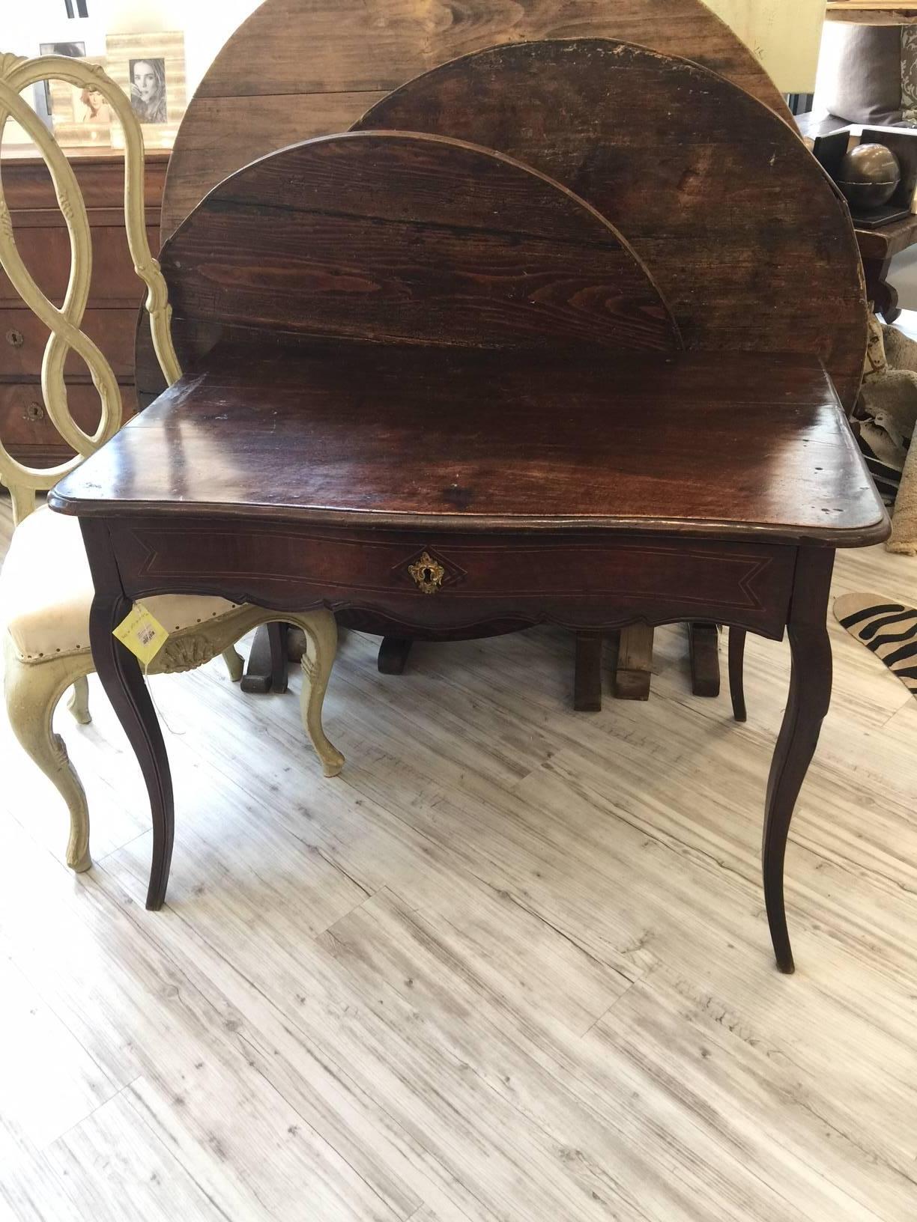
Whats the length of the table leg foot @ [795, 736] 2 ft
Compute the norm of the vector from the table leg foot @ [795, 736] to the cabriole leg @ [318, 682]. 3 ft
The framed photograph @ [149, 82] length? 1 ft
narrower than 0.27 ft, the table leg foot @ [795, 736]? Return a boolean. True
